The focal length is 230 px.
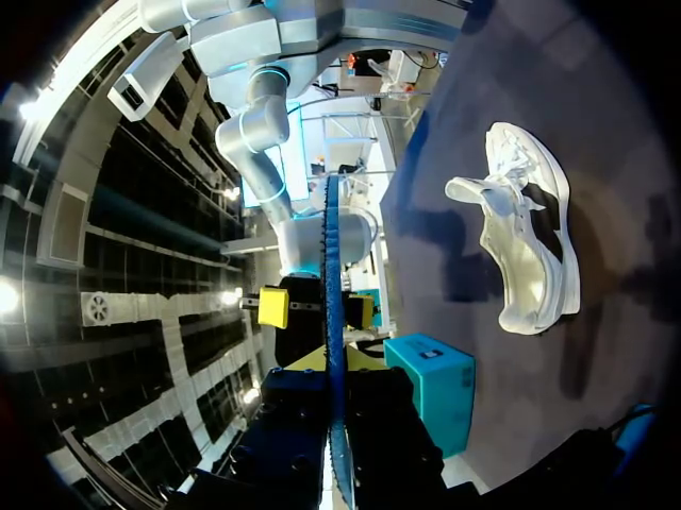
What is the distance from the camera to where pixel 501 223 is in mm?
224

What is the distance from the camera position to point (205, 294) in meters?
4.998

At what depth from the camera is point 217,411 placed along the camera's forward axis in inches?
172.62

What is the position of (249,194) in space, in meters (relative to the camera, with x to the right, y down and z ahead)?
(-0.875, -0.645, 2.032)

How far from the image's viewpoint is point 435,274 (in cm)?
60.7

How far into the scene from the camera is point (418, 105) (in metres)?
1.784

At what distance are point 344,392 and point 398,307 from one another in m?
0.982

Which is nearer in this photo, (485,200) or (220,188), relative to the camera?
(485,200)

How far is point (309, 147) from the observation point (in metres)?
3.476

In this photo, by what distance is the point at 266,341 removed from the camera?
23.760ft

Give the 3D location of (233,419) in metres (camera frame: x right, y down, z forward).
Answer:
(-3.154, 4.786, 4.979)

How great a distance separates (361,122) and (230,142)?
328.5 centimetres

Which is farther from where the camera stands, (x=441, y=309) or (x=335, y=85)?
(x=335, y=85)

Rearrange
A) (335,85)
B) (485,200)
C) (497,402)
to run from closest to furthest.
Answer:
(485,200) < (497,402) < (335,85)

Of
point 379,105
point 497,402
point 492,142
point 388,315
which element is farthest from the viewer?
point 379,105

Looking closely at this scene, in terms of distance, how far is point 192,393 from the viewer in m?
3.691

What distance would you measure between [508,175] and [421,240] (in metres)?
0.502

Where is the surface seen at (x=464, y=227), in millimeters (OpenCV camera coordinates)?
(276, -71, 435)

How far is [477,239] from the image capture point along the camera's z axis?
15.47 inches

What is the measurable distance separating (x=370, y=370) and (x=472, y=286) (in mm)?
440

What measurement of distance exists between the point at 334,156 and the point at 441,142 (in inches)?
146.42

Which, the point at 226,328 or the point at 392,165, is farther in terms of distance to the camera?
the point at 226,328

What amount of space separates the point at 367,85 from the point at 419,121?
8.137 feet
